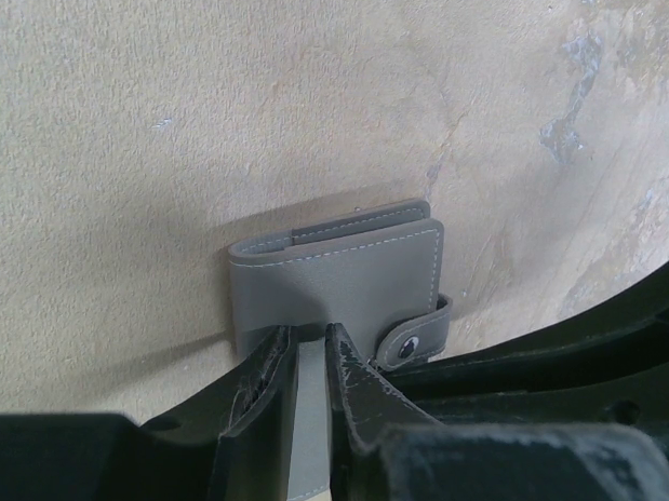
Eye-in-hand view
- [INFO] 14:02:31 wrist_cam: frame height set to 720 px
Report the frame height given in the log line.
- The log gives a frame height of 720 px.
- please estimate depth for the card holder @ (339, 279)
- 15 cm
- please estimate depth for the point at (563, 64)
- 20 cm
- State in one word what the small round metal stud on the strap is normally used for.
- Fastening
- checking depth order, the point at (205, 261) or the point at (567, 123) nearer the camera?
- the point at (205, 261)
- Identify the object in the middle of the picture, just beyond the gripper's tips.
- A grey wallet.
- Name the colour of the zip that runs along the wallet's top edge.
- No zip is visible there, just stitching.
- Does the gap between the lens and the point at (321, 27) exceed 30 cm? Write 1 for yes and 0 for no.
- 0
